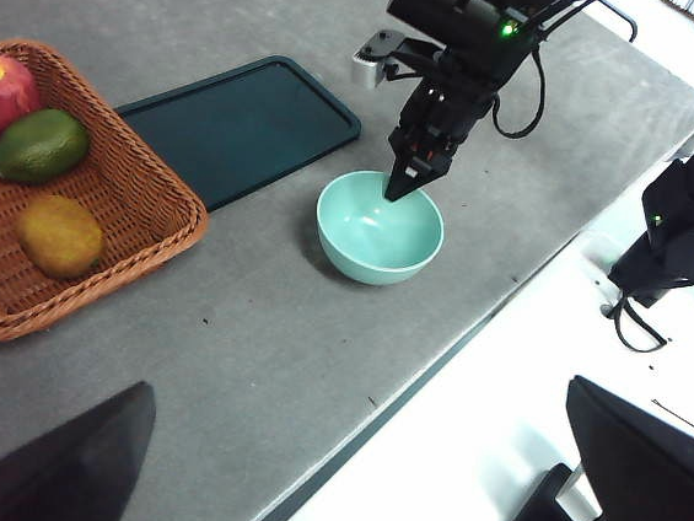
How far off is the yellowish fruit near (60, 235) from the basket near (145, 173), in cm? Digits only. 8.9
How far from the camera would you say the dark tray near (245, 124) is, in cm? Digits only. 63.2
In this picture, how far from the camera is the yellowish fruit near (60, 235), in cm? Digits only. 43.8
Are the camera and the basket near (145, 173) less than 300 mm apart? no
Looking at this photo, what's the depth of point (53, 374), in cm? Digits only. 42.9
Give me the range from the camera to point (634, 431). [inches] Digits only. 3.7
